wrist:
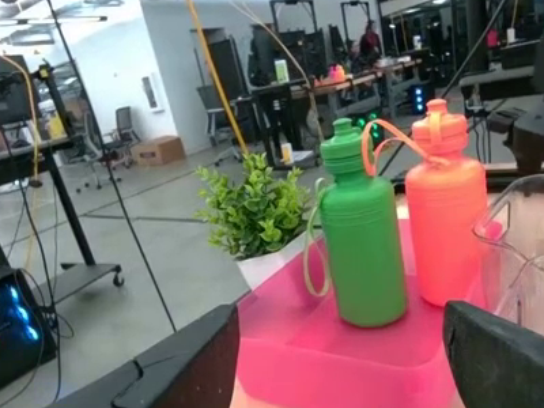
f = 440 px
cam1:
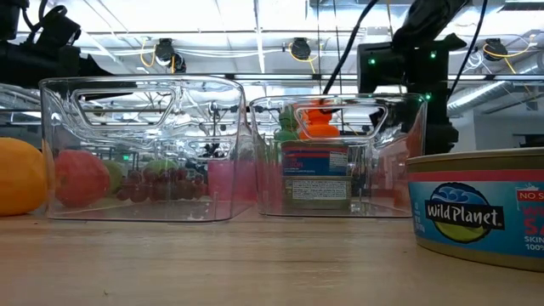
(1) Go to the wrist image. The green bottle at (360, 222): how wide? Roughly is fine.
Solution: Approximately 0.07 metres
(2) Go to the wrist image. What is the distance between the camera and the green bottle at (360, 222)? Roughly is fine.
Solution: Approximately 0.38 metres
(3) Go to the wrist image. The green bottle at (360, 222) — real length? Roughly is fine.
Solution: Approximately 0.19 metres
